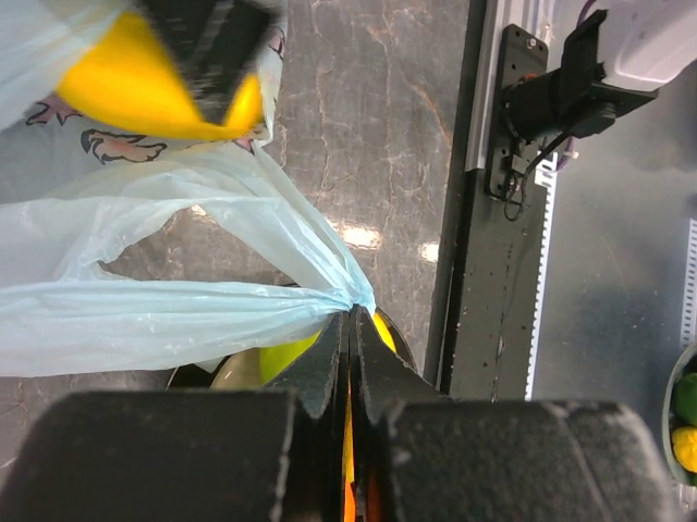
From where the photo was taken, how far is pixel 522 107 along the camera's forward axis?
0.445 metres

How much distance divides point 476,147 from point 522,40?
14.1 cm

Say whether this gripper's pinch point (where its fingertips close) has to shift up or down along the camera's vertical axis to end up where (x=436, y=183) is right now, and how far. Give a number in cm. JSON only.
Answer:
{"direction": "up", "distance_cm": 9.9}

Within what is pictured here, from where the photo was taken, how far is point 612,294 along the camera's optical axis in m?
0.578

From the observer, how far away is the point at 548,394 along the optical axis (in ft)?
1.687

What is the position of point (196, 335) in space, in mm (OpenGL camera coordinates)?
(-59, -27, -159)

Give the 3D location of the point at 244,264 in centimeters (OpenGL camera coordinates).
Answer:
(-8.8, -0.2, -34.0)

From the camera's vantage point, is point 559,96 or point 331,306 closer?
point 331,306

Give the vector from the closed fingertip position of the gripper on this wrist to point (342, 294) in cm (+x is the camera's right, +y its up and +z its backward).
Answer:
(-0.3, 0.7, -0.2)

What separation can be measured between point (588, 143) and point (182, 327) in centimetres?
57.4

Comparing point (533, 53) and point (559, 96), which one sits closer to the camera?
point (559, 96)

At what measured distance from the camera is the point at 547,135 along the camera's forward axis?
45.0cm

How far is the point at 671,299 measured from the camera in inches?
25.66

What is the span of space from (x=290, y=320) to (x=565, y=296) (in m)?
0.474

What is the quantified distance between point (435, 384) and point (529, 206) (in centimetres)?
23.2

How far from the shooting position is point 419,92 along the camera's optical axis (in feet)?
1.396

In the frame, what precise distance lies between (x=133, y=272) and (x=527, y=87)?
0.412m

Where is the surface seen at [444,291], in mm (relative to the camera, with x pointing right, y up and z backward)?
(95, -31, -452)

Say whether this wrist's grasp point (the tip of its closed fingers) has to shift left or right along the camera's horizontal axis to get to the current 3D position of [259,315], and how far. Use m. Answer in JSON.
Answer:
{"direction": "left", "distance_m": 0.032}

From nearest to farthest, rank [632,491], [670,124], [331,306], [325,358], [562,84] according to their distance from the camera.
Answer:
[632,491], [325,358], [331,306], [562,84], [670,124]

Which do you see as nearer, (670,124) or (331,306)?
(331,306)

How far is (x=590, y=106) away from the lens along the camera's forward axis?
0.371 m

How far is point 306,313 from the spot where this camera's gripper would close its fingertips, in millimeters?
15

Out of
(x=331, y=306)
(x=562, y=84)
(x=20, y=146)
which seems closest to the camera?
(x=331, y=306)

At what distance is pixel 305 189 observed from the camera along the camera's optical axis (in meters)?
0.366

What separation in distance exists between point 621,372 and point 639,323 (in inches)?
3.16

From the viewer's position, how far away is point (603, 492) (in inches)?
1.15
